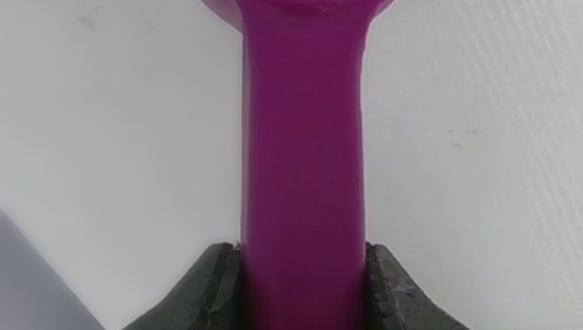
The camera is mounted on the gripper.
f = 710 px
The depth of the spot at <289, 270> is 0.123 meters.
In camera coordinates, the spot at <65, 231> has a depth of 0.478 meters.
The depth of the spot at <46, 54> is 0.379 meters.
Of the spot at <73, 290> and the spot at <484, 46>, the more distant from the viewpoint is the spot at <73, 290>.
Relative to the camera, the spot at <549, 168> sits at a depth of 0.326 meters.
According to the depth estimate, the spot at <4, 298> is 0.530 meters from the camera.
